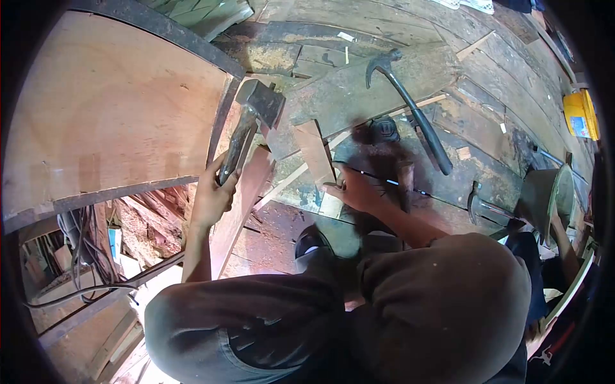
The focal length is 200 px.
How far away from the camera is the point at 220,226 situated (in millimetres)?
558

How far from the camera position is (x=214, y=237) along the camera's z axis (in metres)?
0.565

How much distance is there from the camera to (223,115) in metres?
0.466

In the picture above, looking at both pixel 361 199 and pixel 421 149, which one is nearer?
pixel 361 199

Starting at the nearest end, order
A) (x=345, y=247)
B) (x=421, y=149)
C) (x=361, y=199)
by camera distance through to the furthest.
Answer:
(x=361, y=199) → (x=421, y=149) → (x=345, y=247)

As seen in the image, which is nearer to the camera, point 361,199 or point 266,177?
point 361,199

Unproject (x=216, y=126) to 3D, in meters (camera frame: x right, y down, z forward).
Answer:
(-0.236, -0.189, 0.468)

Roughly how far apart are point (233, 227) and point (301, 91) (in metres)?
0.415

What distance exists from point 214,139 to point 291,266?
0.434m

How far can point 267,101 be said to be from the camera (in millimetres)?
347

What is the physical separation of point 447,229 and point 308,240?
1.380 feet

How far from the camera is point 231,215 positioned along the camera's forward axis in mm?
542

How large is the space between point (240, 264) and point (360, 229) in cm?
41.3

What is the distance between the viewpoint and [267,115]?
36.4 centimetres

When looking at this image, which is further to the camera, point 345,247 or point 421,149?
point 345,247

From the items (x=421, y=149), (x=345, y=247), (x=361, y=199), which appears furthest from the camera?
(x=345, y=247)

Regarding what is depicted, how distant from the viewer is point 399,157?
18.33 inches

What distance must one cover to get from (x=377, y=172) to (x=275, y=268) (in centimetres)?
42.1

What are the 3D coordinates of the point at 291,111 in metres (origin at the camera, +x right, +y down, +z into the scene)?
(-0.031, -0.192, 0.416)

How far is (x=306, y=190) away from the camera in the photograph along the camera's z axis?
0.527 metres

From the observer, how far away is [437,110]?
420 mm

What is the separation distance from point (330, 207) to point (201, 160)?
1.204 feet

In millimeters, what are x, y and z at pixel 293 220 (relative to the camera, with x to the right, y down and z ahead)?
(-32, 69, 559)
